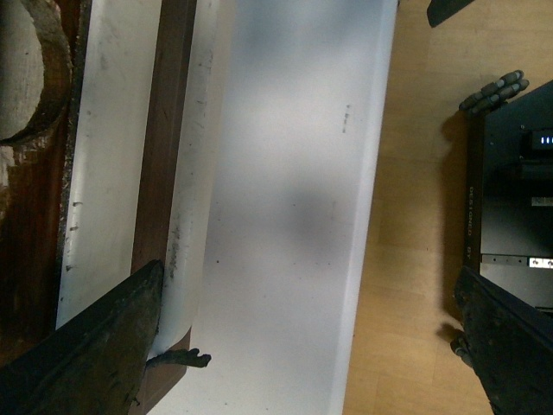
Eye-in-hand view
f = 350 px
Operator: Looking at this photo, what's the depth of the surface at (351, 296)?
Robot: I'd say 0.266 m.
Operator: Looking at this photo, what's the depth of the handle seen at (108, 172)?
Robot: I'd say 0.100 m.
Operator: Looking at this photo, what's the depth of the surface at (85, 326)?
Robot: I'd say 0.070 m.
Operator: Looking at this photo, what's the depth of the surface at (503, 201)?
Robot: I'd say 0.800 m.
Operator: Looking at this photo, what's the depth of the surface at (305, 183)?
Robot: I'd say 0.273 m.
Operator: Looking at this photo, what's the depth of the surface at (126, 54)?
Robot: I'd say 0.101 m.
